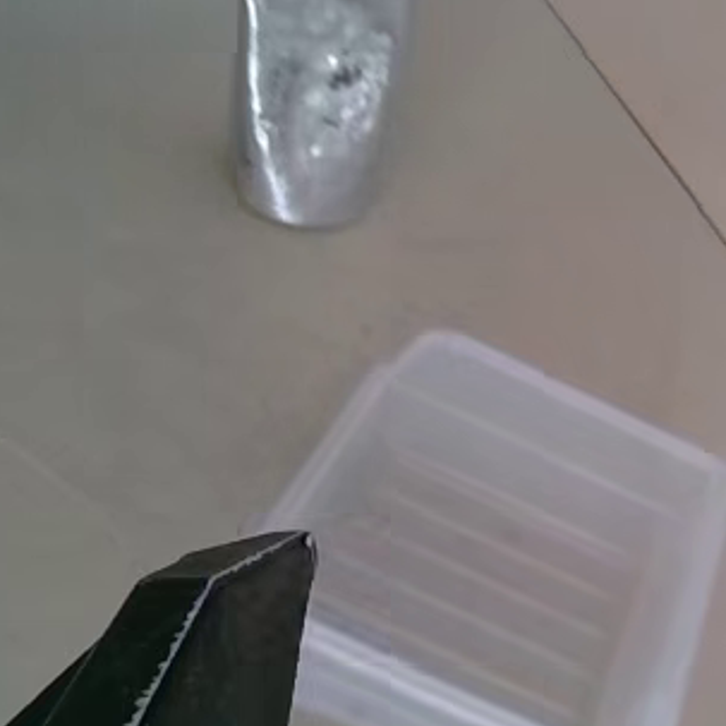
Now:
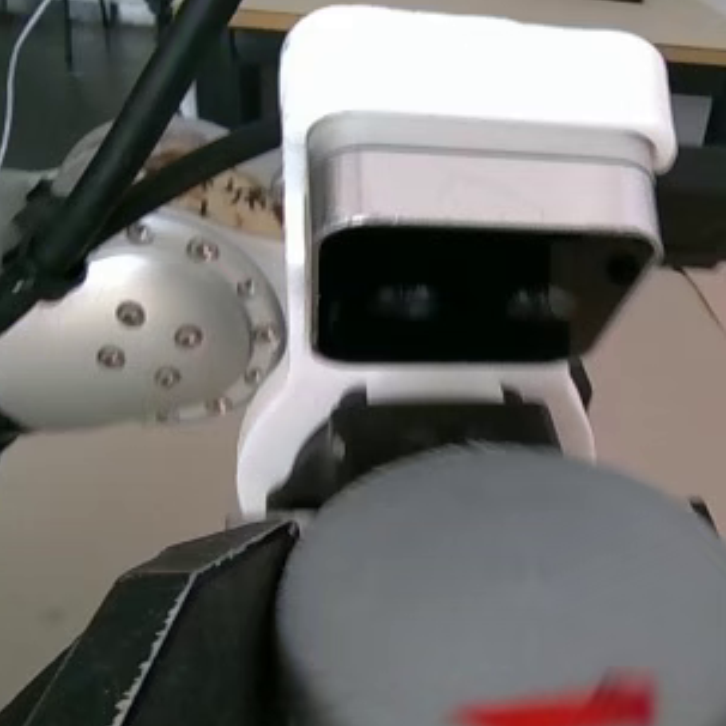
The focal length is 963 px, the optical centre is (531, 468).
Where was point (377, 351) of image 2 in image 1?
out of view
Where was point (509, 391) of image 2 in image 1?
out of view
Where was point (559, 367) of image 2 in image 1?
out of view
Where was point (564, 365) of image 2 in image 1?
out of view
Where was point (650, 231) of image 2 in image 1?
out of view
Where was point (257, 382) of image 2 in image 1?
out of view
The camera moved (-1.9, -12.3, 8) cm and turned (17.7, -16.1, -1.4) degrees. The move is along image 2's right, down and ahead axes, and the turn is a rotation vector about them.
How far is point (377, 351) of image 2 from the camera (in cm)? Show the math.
Match in image 1: out of view, so can't triangulate
Estimated depth ≈ 12.8 cm
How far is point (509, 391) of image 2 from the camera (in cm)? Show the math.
Match in image 1: out of view, so can't triangulate
Estimated depth ≈ 14.8 cm
